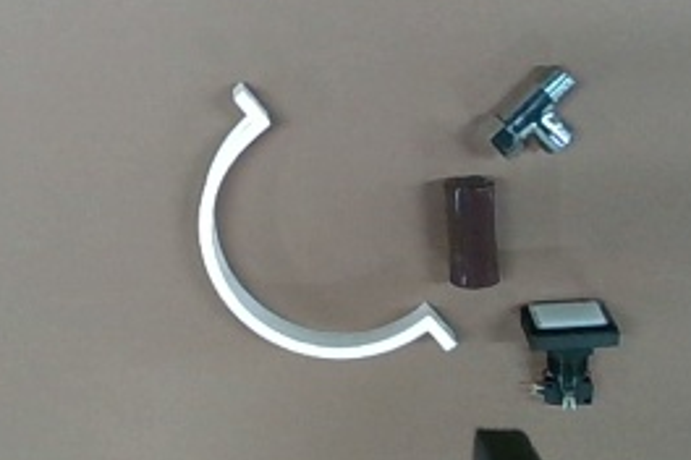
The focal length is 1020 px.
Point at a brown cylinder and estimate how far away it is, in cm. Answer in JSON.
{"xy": [469, 197], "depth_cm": 58.1}
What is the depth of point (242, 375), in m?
0.634
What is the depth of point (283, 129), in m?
0.606
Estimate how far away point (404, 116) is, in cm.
60.0
